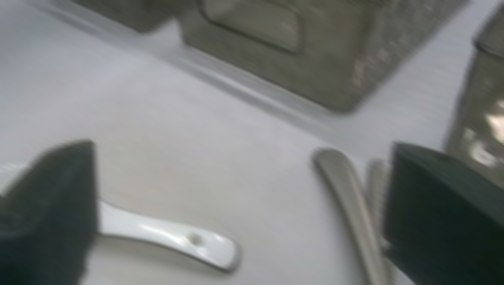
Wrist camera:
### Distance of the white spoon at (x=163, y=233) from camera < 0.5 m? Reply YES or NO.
YES

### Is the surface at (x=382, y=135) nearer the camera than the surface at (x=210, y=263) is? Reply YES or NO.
NO

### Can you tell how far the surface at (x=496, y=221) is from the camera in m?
around 0.074 m

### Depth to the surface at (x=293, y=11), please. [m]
around 0.249 m

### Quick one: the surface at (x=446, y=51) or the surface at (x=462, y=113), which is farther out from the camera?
the surface at (x=446, y=51)

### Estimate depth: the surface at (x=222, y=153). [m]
around 0.259 m

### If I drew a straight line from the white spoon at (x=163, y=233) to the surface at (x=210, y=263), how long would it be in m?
around 0.027 m

